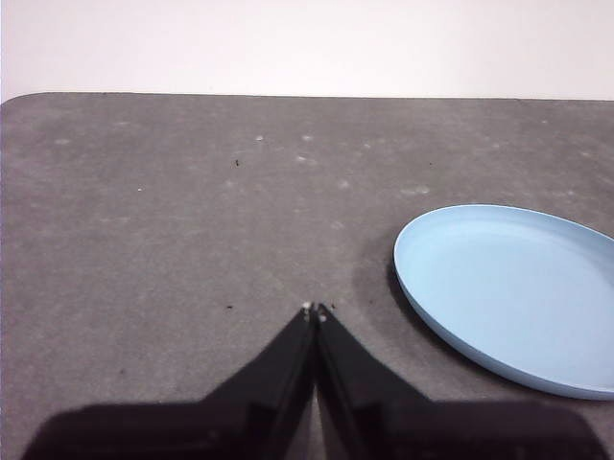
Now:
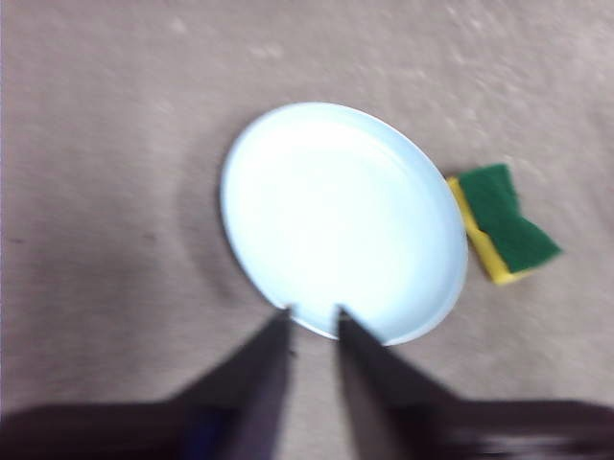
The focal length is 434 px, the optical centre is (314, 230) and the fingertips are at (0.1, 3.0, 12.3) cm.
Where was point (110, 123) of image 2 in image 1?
[296, 236]
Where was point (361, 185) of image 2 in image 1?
[535, 267]
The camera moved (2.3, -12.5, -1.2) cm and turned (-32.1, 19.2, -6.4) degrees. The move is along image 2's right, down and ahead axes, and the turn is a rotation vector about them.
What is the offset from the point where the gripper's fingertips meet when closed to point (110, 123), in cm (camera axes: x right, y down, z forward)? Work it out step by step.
In image 1: (296, 236)
Lens distortion: small
With the camera's turn undone = (296, 236) rotated by (32.1, -19.2, 6.4) degrees = (136, -61)
Disparity in y = -61 - 123 = -184 px
Pixels from centre = -61 - 230 = -291 px
Depth = (focal length * move down - pixels from centre * move ahead) / disparity = (434 * (-12.5) - (-291) * (-1.2)) / (-184) = (-5425 - 349.2) / (-184) = -5774.2 / (-184) = 31.4 cm
Right of the camera: about -14.6 cm
Down from the camera: about -7.7 cm
Offset = (right, down, depth) - fingertips = (-14.6, -7.7, 31.4) - (0.1, 3.0, 12.3) = (-14.7, -10.7, 19.1) cm
Between the fingers? no
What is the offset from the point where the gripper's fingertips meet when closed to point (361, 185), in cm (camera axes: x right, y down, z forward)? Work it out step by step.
In image 1: (535, 267)
Lens distortion: small
With the camera's turn undone = (535, 267) rotated by (32.1, -19.2, 6.4) degrees = (392, 33)
Disparity in y = 33 - 185 = -152 px
Pixels from centre = 33 - 230 = -197 px
Depth = (focal length * move down - pixels from centre * move ahead) / disparity = (434 * (-12.5) - (-197) * (-1.2)) / (-152) = (-5425 - 236.4) / (-152) = -5661.4 / (-152) = 37.2 cm
Right of the camera = (x - centre x) * depth / focal length = (361 - 314) * 37.2 / 434 = 4.0 cm
Down from the camera = (y - centre y) * depth / focal length = (185 - 230) * 37.2 / 434 = -3.9 cm
Offset = (right, down, depth) - fingertips = (4.0, -3.9, 37.2) - (0.1, 3.0, 12.3) = (3.9, -6.9, 24.9) cm
Between the fingers? no
